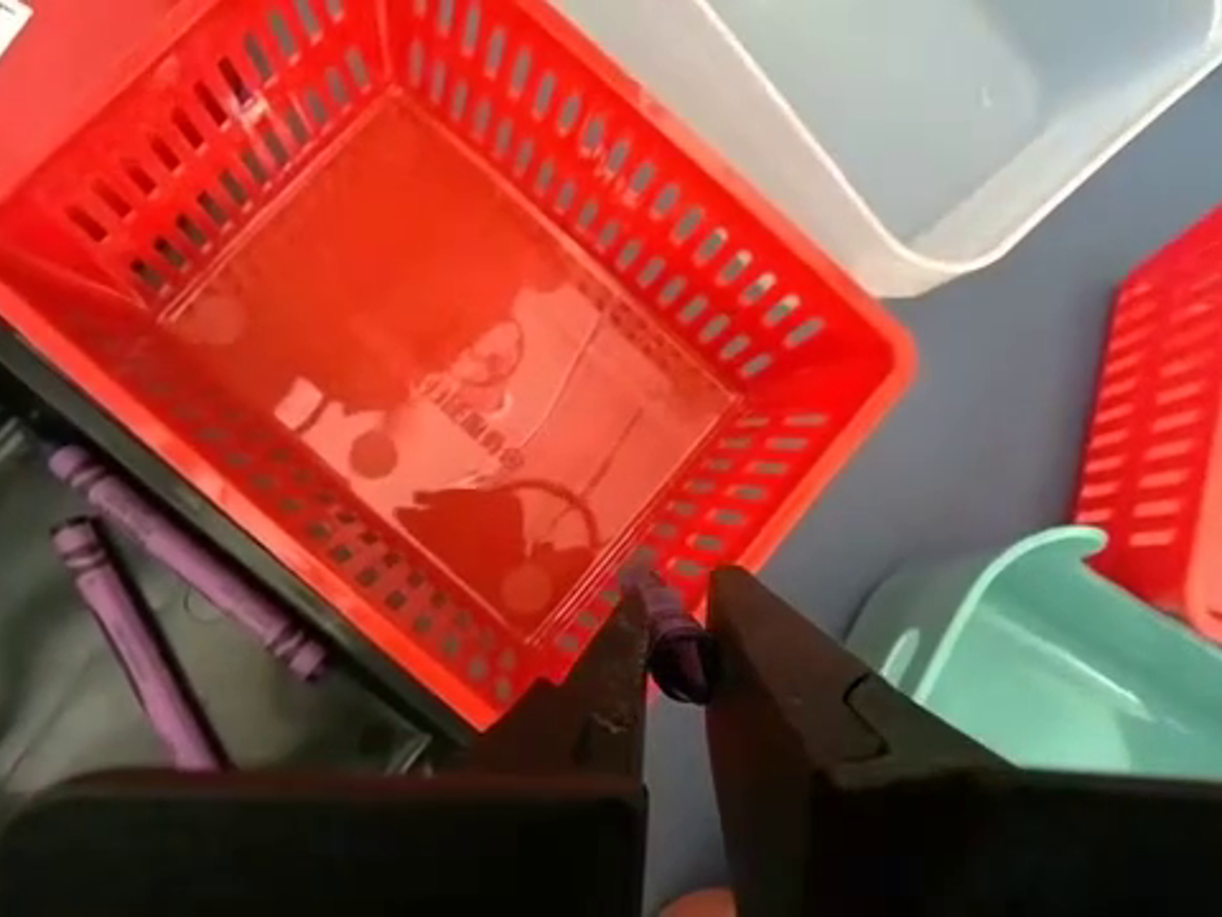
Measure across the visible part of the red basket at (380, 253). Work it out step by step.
Physical span ~ 11.2 cm
Opposite edges: (246, 528), (640, 91)
Apparent span = sqrt((640 - 246)**2 + (528 - 91)**2) = 588 px
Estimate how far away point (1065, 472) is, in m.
0.231
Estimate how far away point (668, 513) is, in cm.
20.6
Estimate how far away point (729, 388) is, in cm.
21.7
